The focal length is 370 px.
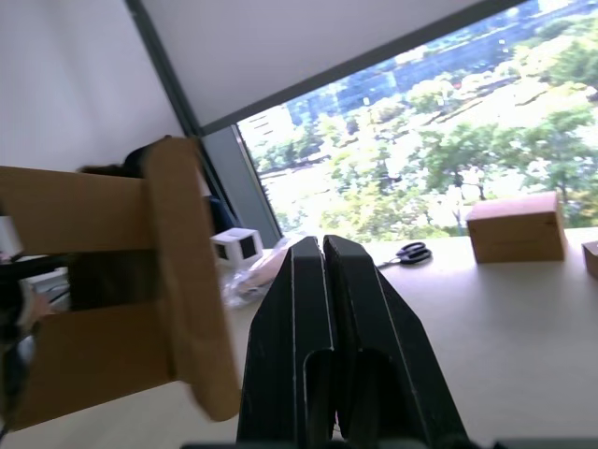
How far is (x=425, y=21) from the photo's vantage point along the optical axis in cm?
68.5

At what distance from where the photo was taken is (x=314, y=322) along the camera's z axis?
0.215 feet

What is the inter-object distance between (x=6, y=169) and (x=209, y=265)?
84 mm

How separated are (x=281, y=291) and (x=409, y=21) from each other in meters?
0.777

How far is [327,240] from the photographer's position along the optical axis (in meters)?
0.093

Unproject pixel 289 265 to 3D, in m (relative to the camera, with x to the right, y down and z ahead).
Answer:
(-0.003, 0.009, 0.080)

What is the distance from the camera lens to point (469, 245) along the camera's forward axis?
550 mm

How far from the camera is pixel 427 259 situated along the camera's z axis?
1.816 ft

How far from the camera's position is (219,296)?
0.374 feet

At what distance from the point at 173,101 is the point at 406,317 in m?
1.195

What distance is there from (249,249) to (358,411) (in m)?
0.692

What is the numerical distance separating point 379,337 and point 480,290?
430mm

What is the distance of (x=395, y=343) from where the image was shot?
0.204ft

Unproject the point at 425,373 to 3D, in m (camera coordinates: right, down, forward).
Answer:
(0.020, 0.024, 0.060)

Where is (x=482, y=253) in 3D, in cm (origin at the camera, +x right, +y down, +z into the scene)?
(24.5, 3.7, 49.6)

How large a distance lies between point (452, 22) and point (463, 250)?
1.395 feet

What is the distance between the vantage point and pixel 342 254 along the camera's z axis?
0.261 feet

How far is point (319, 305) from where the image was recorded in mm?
68
